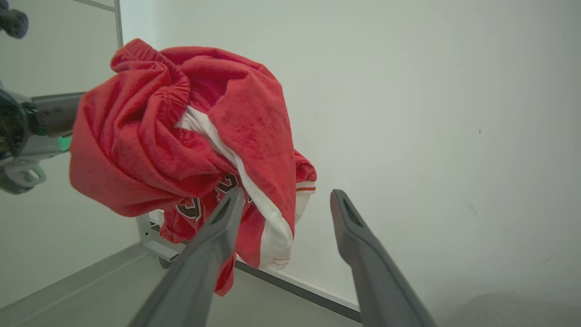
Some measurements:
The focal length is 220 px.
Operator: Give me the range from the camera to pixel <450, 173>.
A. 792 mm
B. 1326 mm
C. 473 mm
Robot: C. 473 mm
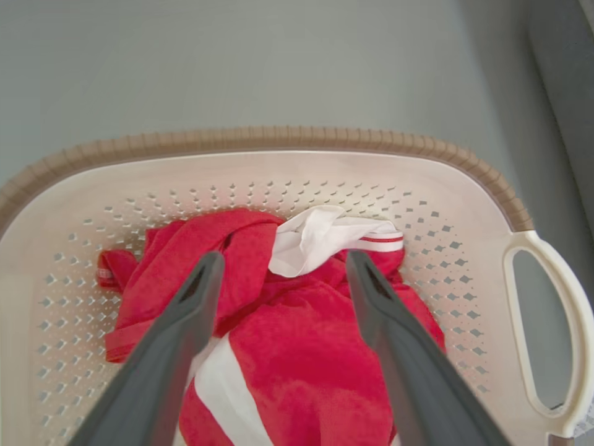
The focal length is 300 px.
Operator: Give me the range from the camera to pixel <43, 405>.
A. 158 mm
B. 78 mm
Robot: A. 158 mm
